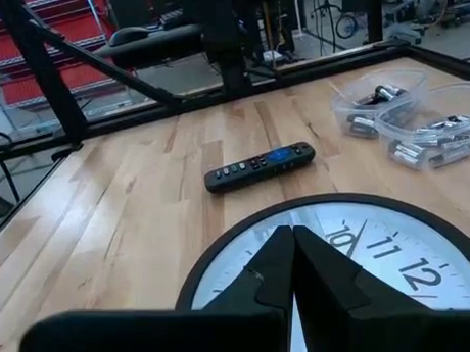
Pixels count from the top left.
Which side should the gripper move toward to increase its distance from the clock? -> left
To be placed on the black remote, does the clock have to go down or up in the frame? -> up
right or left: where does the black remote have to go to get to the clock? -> right
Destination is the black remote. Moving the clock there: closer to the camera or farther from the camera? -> farther
